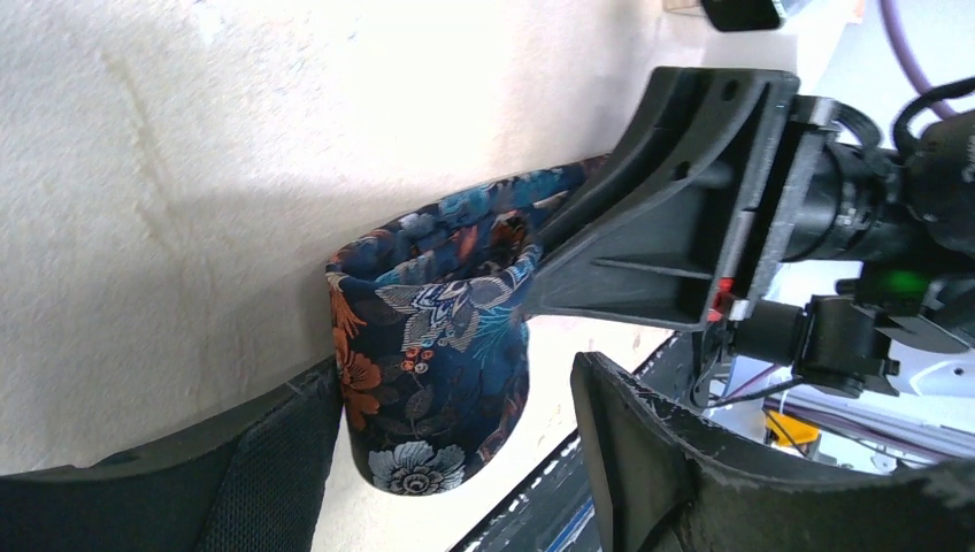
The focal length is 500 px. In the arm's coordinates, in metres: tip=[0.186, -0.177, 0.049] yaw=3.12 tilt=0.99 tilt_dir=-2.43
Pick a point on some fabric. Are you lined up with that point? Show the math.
Fabric: pixel (404, 380)
Where the gripper would land if it went straight down: (469, 364)
Offset right in the image: about -0.026 m
Offset up in the image: about 0.004 m
Image right, in the arm's axes = (cos(yaw), sin(yaw)) = (cos(3.12), sin(3.12)) = (-1.000, 0.022)
Image up, in the arm's axes = (-sin(yaw), cos(yaw)) = (-0.022, -1.000)
Move = offset right * image right + offset up * image up = -0.026 * (-1.000, 0.022) + 0.004 * (-0.022, -1.000) = (0.026, -0.005) m
New position = tip + move = (0.186, -0.177) + (0.026, -0.005) = (0.212, -0.182) m
Length of the move = sqrt(0.026^2 + (-0.005)^2) = 0.026 m
Lined up (within 0.02 m)? 0.026 >= 0.02, so no
